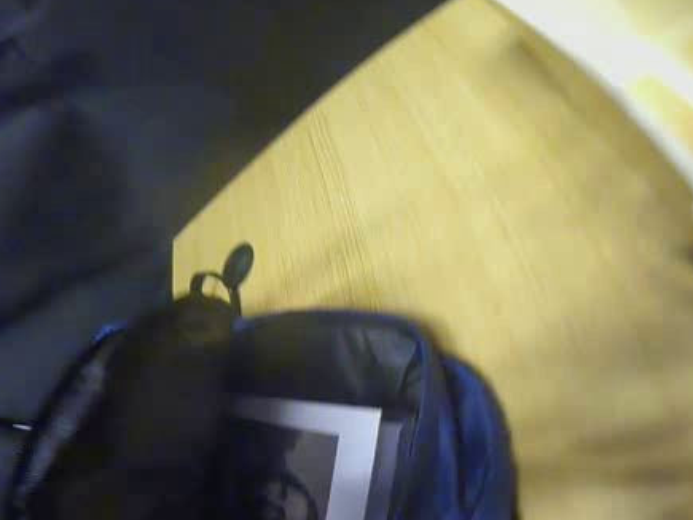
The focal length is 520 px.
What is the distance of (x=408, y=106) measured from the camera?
1.457ft

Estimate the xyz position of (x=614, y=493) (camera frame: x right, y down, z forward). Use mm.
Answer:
(142, 129, 212)

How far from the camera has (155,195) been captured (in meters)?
0.57

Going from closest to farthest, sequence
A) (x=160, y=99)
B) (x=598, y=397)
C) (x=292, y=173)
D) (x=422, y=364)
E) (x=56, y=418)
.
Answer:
(x=56, y=418) → (x=598, y=397) → (x=422, y=364) → (x=160, y=99) → (x=292, y=173)

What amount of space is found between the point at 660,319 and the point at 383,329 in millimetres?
170

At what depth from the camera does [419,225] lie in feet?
1.26

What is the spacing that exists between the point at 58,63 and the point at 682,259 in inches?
18.76

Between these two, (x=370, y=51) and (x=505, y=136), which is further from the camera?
(x=370, y=51)

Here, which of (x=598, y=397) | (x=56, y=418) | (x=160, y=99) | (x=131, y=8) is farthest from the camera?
(x=160, y=99)

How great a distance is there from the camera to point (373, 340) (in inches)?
12.82

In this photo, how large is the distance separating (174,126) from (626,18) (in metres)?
0.42

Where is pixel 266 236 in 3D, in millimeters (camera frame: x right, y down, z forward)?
(-81, -28, 522)

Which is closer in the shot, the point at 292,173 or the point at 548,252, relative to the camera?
the point at 548,252

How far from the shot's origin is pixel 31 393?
62.1 centimetres

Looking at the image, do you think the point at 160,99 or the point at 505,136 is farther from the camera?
the point at 160,99

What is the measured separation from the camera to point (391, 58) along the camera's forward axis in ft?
1.59

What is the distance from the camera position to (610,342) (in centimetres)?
24.9

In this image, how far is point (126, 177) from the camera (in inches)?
20.63

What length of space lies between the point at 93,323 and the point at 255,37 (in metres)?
0.48

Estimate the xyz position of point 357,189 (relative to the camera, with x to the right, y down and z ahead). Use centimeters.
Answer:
(1.0, -7.2, 45.1)

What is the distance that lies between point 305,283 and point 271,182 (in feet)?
0.52

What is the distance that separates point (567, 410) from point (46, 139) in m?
0.50

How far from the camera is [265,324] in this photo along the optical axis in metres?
0.34
